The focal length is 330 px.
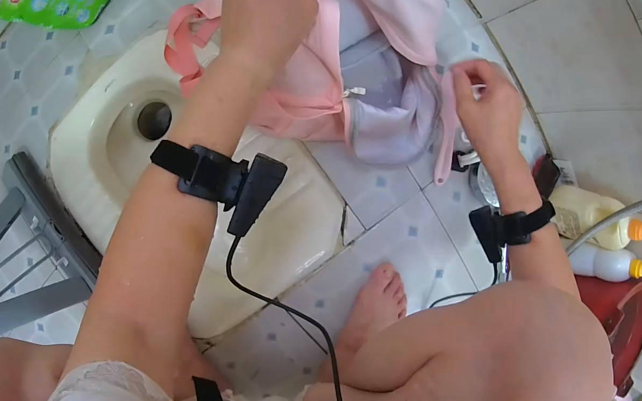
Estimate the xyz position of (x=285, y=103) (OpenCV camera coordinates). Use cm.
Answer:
(-4.2, -11.6, 38.1)

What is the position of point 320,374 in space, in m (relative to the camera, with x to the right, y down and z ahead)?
(-0.002, 0.318, 0.546)

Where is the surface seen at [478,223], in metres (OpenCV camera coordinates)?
(0.199, 0.026, 0.386)

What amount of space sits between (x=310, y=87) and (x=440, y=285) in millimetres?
426

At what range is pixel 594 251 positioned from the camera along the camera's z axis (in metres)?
0.468

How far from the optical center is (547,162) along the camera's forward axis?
0.557 metres

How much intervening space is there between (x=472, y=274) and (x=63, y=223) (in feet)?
2.420

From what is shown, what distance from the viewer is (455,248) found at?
1.841ft

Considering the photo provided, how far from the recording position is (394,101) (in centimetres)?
49.4

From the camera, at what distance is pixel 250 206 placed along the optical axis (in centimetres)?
26.8

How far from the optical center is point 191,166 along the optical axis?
0.740 ft

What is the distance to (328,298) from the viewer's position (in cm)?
53.1

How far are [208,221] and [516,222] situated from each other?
12.48 inches

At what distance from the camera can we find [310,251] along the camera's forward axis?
52.3cm

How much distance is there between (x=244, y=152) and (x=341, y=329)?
329 mm

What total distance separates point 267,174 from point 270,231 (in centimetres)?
25.5

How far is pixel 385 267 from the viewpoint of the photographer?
1.743 ft

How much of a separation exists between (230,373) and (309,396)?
23.5 cm
